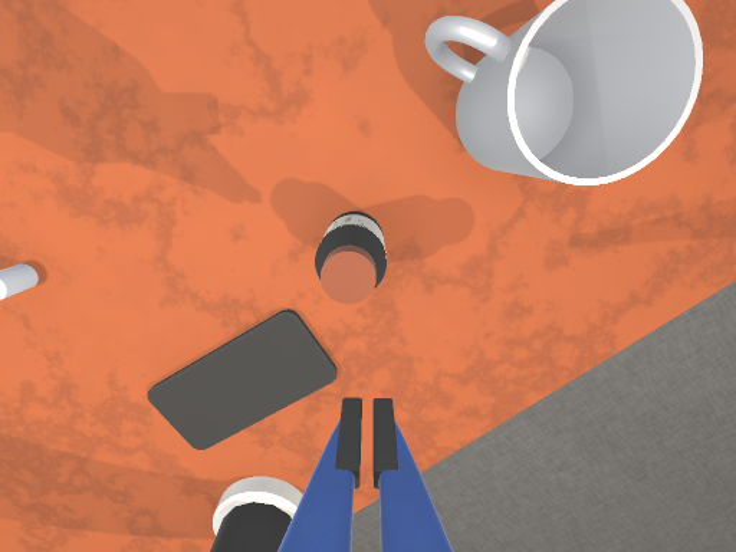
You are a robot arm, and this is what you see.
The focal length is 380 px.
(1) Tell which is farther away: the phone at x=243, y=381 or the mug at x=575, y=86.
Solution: The phone
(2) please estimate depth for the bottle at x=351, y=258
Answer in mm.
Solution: 201 mm
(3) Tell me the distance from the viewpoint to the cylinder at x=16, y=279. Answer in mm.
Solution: 282 mm
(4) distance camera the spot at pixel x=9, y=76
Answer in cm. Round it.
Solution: 26 cm
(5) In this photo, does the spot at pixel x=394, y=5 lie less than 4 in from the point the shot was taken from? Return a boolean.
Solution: False
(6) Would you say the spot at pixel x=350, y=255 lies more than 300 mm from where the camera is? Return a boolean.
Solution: False
